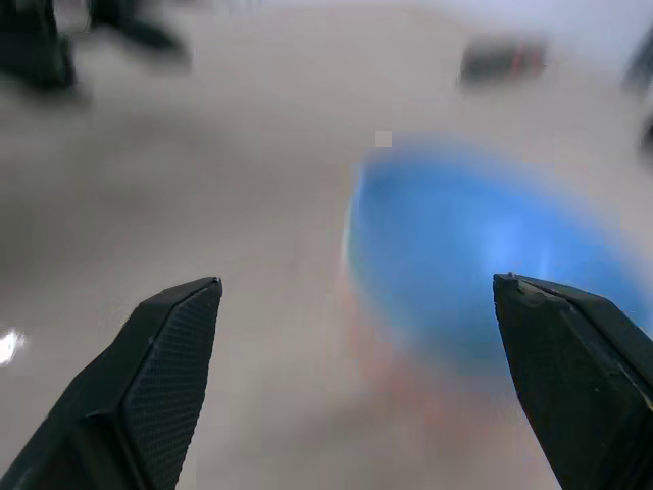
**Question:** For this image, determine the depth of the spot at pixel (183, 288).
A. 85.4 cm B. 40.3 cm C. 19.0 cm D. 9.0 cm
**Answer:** D

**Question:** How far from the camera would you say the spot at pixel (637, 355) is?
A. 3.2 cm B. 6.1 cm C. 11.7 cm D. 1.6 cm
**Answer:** B

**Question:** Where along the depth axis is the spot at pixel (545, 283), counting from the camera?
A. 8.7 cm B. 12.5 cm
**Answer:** A

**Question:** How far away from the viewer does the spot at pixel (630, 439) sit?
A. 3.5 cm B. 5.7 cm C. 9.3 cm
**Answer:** B

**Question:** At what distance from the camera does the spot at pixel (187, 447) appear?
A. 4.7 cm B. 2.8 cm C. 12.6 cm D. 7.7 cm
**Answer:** D

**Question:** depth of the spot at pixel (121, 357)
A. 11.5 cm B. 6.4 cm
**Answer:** B

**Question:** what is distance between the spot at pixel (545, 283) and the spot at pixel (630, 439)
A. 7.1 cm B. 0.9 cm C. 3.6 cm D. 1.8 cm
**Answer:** C

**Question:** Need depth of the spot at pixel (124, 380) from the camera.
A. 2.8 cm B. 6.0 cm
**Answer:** B

